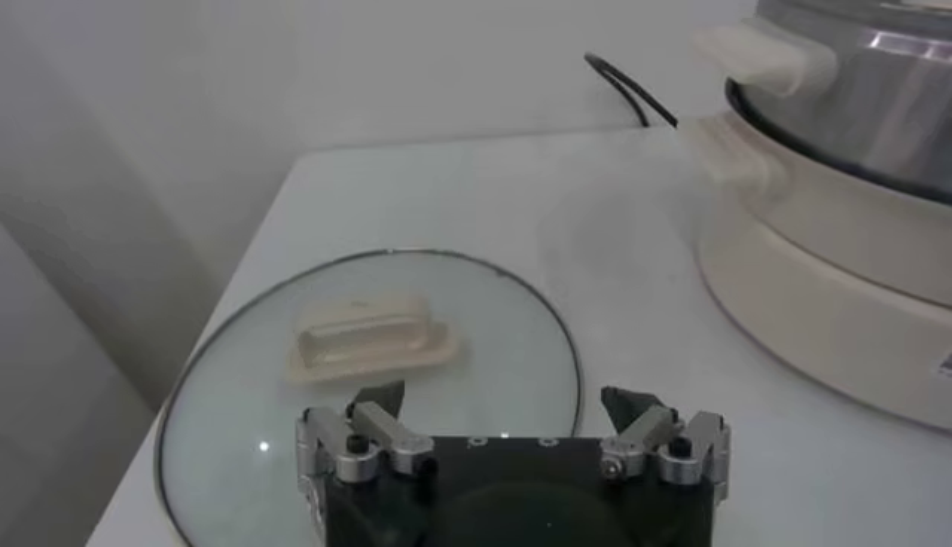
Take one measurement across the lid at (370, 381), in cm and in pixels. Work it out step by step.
True size ~ 28.8 cm
Edge pixels: (156, 473), (549, 306)
Size in the image = sqrt((549 - 156)**2 + (473 - 306)**2) = 427 px
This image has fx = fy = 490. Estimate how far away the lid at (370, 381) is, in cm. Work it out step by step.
Distance = focal length * true size / size in the image = 490 * 28.8 / 427 = 33.0 cm
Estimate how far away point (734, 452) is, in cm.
29.6
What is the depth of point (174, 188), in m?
0.63
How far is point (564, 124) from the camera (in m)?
0.63
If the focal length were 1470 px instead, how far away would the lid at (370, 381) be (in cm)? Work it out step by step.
Distance = focal length * true size / size in the image = 1470 * 28.8 / 427 = 99.1 cm
